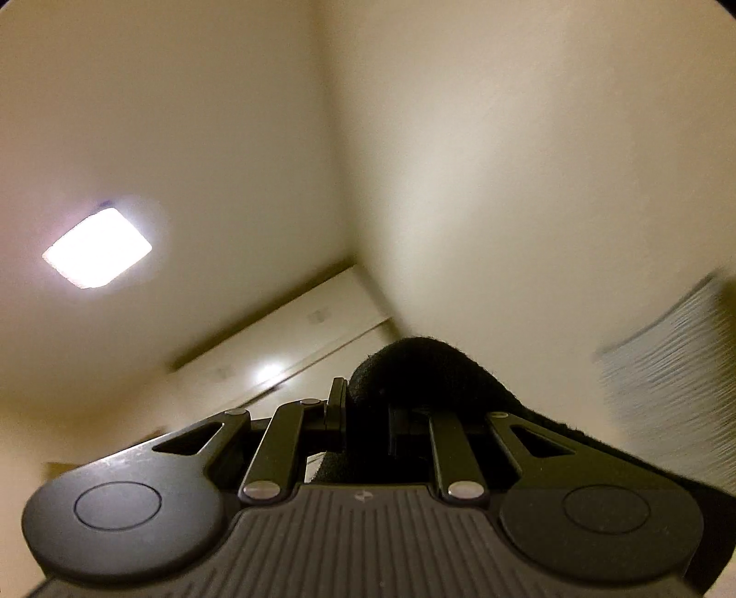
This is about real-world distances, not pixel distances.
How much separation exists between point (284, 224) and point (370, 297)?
999 millimetres

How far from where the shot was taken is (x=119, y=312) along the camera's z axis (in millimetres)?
1732

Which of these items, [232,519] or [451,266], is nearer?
[232,519]

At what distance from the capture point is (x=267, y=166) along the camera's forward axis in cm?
155.7

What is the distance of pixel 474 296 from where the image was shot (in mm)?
1242

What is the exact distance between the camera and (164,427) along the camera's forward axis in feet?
7.692

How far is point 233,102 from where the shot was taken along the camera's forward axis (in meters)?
1.164

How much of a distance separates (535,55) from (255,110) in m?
1.187

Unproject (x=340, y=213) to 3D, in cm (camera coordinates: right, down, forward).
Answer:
(-15.4, -62.9, 213.5)

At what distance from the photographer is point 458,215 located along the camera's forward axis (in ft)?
3.484

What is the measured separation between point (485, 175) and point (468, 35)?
0.390 metres

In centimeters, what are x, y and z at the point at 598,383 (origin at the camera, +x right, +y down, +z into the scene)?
(67.2, 20.8, 79.9)

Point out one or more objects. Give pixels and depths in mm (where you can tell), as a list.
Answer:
- black garment (422, 372)
- ceiling light (97, 248): 1306 mm

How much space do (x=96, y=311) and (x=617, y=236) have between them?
7.881 feet

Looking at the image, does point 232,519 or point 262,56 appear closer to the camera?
point 232,519

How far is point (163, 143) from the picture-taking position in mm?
1124

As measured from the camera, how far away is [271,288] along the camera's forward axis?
2383mm

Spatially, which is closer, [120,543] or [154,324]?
[120,543]
